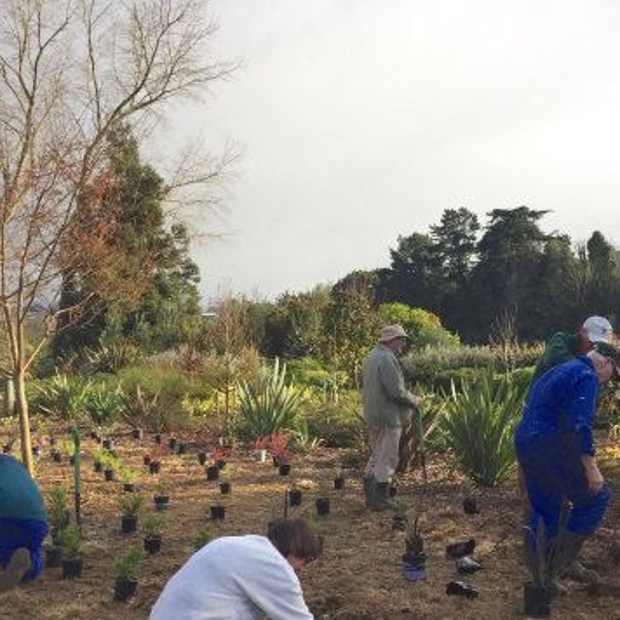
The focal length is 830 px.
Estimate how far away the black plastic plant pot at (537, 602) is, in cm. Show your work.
Edges: (534, 583), (534, 617)
True span ≈ 18.9 cm
Span in pixels = 617 − 583 = 34 px
Depth = focal length × true span / span in pixels = 830 × 18.9 / 34 = 461.4 cm
